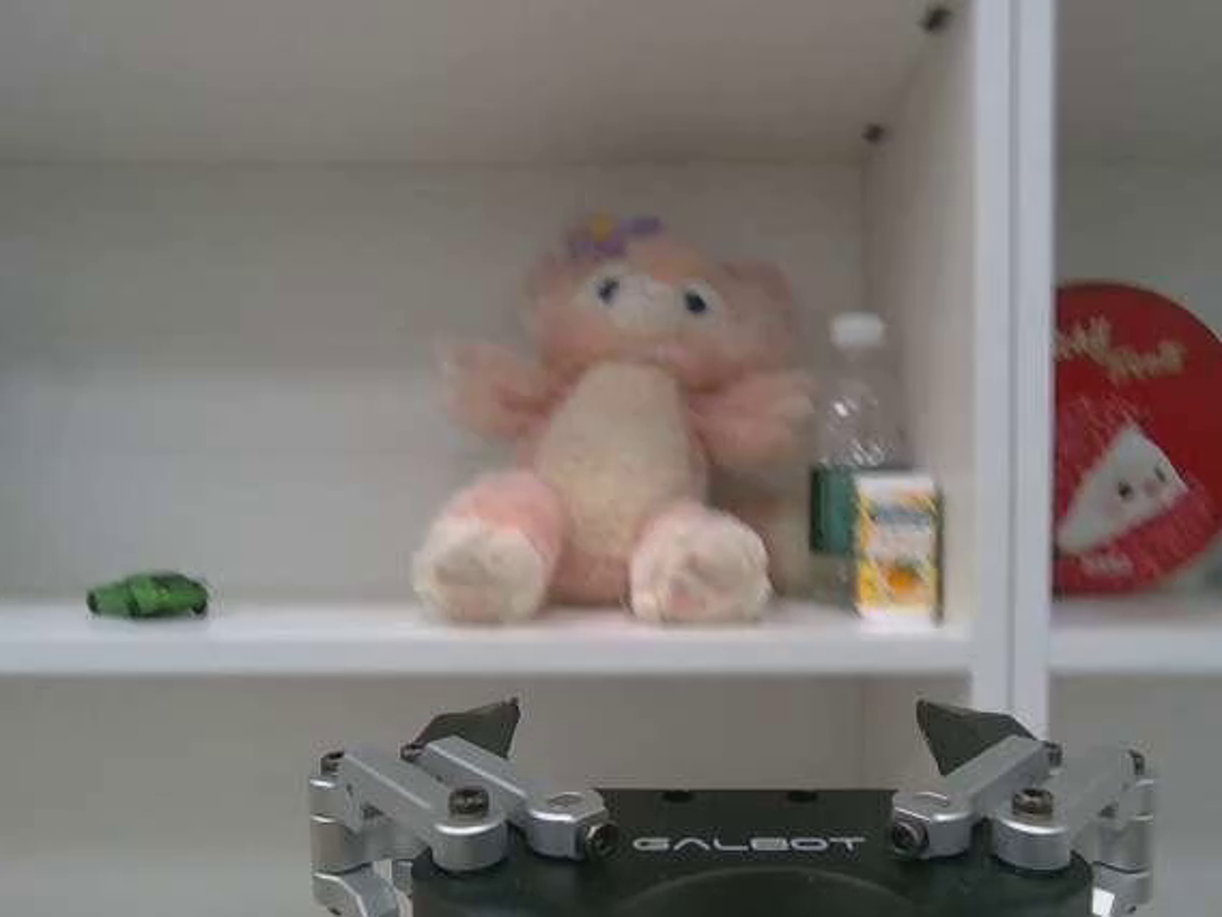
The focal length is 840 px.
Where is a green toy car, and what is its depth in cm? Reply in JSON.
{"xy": [147, 597], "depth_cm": 45.7}
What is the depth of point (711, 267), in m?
0.564
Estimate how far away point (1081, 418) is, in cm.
57.3
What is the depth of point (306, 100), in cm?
53.7
